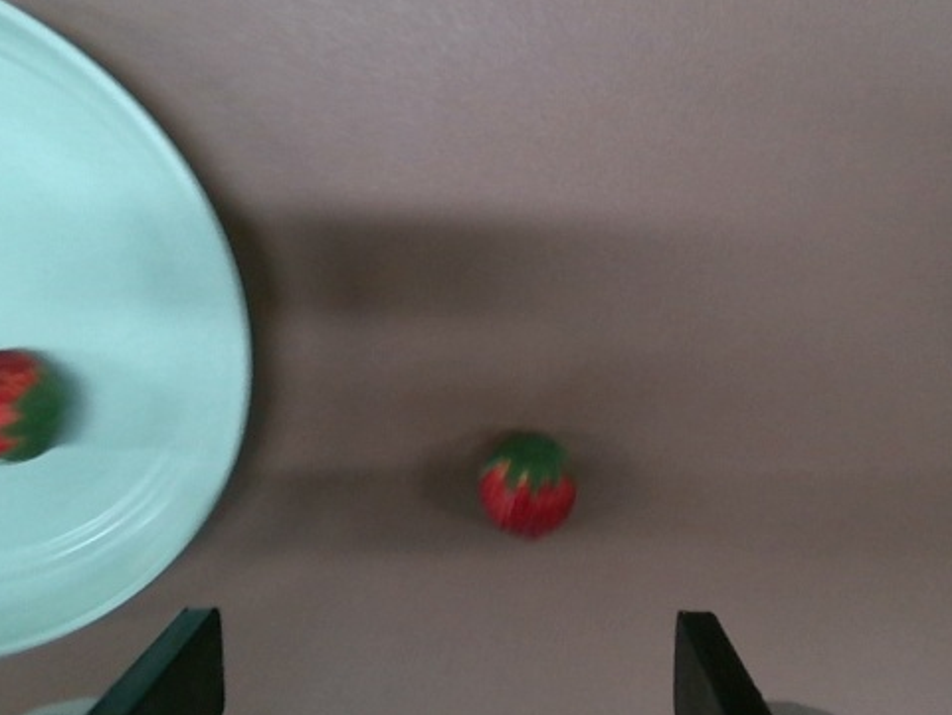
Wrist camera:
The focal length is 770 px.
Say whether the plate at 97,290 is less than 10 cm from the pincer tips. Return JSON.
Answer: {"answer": false}
